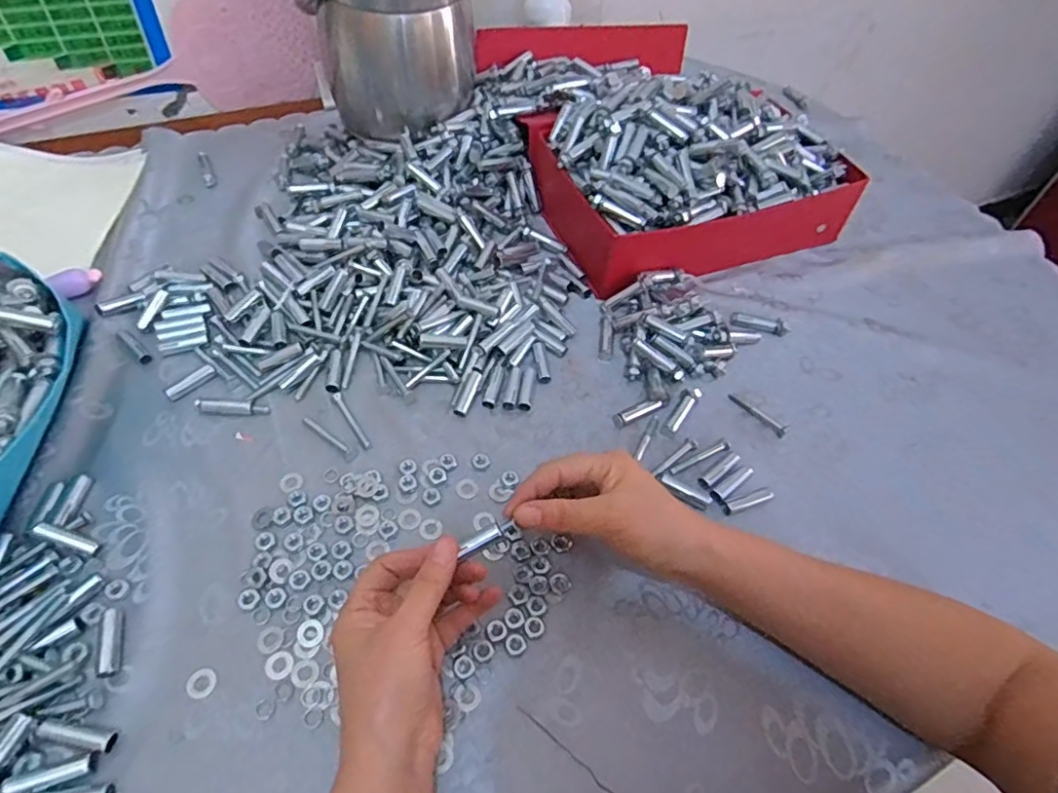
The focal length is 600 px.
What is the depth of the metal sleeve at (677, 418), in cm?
49.6
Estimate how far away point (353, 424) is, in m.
0.472
